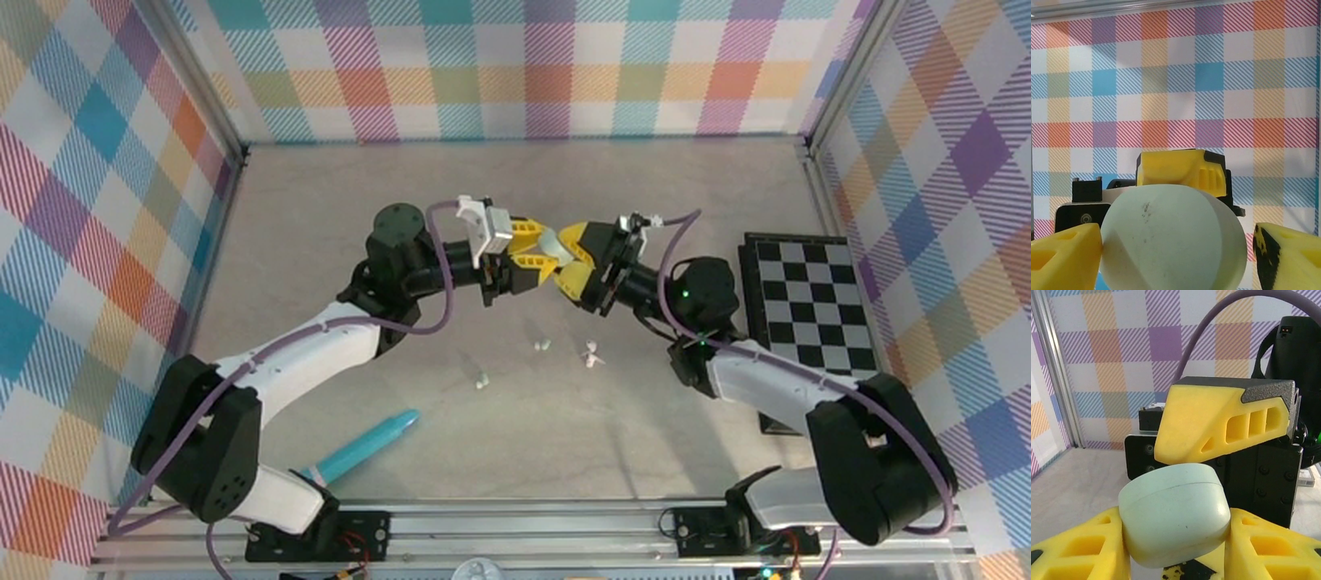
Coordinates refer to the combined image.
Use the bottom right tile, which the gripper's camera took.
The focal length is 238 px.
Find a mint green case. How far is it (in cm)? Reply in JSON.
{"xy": [1174, 522], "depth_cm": 6.9}
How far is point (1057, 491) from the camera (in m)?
0.566
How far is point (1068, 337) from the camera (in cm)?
67.5
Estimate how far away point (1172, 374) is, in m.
0.667
